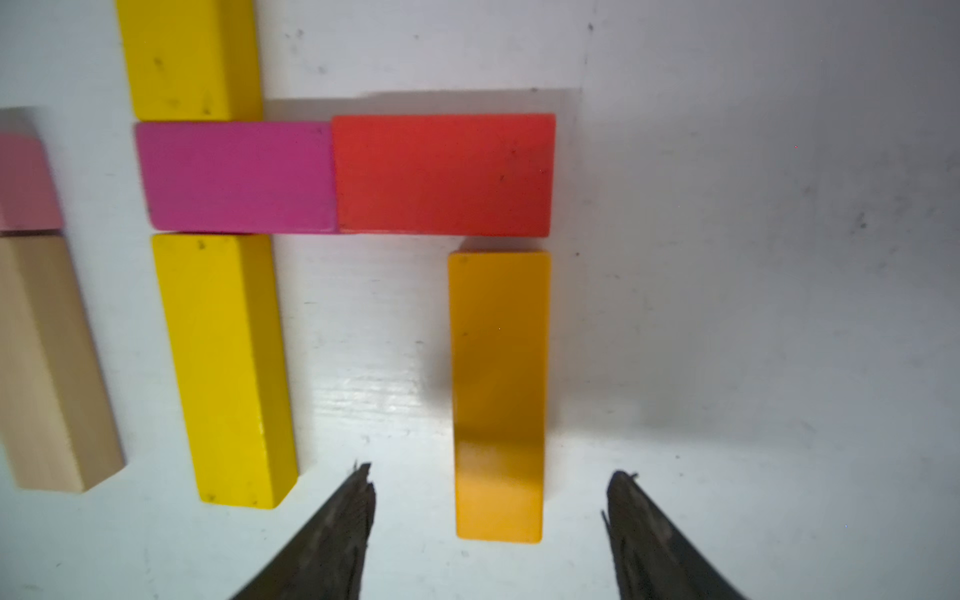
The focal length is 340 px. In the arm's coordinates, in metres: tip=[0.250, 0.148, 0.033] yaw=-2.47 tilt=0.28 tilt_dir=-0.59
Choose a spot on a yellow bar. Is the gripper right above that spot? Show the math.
Yellow bar: at (215, 271)
Going straight down, the gripper lands at: (498, 467)
Gap right in the image ≈ -0.091 m
Gap up in the image ≈ 0.054 m
Image right, in the arm's axes = (cos(yaw), sin(yaw)) = (cos(-2.47), sin(-2.47)) = (-0.783, -0.622)
Image up, in the arm's axes = (-sin(yaw), cos(yaw)) = (0.622, -0.783)
Move = gap right · image right + gap up · image up = -0.091 · (-0.783, -0.622) + 0.054 · (0.622, -0.783) = (0.105, 0.014) m
Target = tip + move = (0.250, 0.148) + (0.105, 0.014) = (0.355, 0.162) m
Distance to move = √(0.105² + 0.014²) = 0.106 m
Lined up (within 0.02 m)? 0.106 ≥ 0.02, so no
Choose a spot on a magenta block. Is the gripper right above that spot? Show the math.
Magenta block: at (231, 178)
Going straight down, the gripper lands at: (498, 467)
Gap right in the image ≈ -0.080 m
Gap up in the image ≈ 0.080 m
Image right, in the arm's axes = (cos(yaw), sin(yaw)) = (cos(-2.47), sin(-2.47)) = (-0.783, -0.622)
Image up, in the arm's axes = (-sin(yaw), cos(yaw)) = (0.622, -0.783)
Move = gap right · image right + gap up · image up = -0.080 · (-0.783, -0.622) + 0.080 · (0.622, -0.783) = (0.112, -0.013) m
Target = tip + move = (0.250, 0.148) + (0.112, -0.013) = (0.362, 0.135) m
Distance to move = √(0.112² + (-0.013)²) = 0.113 m
Lined up (within 0.02 m)? 0.113 ≥ 0.02, so no
